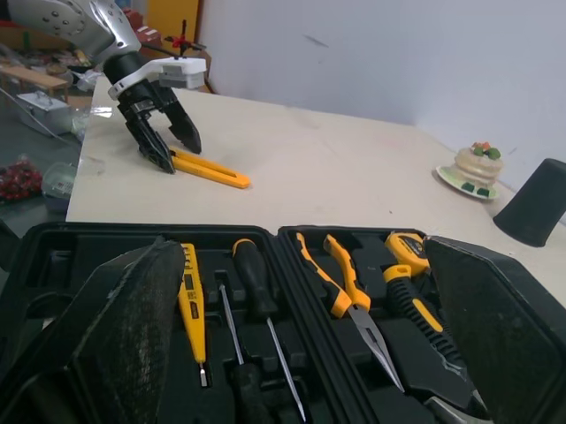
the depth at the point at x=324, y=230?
roughly 34.8 cm
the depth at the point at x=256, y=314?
roughly 25.0 cm
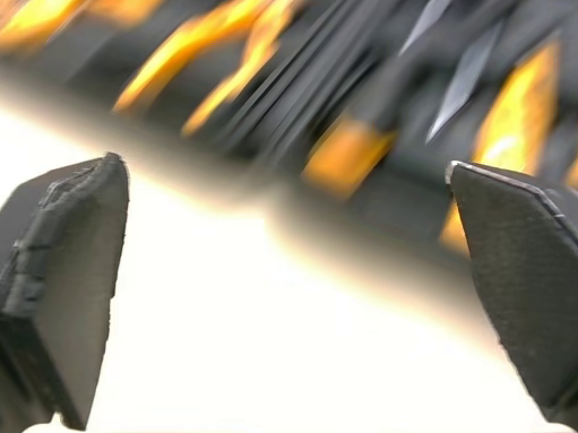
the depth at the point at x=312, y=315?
roughly 15.7 cm
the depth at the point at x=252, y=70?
roughly 21.0 cm
